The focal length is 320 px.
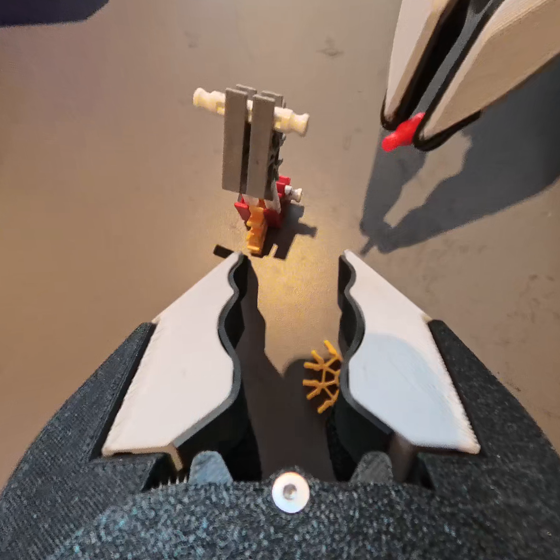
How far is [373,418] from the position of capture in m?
0.065

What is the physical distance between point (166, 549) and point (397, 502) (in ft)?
0.114

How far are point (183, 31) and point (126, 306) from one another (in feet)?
0.486

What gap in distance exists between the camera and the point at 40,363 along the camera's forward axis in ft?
0.517

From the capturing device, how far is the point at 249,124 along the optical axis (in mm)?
96

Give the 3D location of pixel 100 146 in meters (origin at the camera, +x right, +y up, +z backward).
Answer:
(-0.091, 0.068, -0.171)

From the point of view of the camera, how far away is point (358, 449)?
0.072 metres

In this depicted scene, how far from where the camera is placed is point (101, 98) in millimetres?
175

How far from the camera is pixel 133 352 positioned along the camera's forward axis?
0.085m

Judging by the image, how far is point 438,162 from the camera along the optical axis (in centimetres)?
15.8

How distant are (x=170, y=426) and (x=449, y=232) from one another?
14.7 cm

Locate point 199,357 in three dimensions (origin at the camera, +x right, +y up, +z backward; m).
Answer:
(-0.020, -0.020, -0.082)

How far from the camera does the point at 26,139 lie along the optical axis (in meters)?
0.174

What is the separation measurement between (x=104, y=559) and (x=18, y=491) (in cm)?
2.4

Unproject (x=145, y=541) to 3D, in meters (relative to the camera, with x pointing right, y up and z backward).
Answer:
(-0.019, -0.038, -0.046)

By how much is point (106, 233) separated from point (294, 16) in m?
0.151

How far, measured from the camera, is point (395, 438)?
0.061 meters
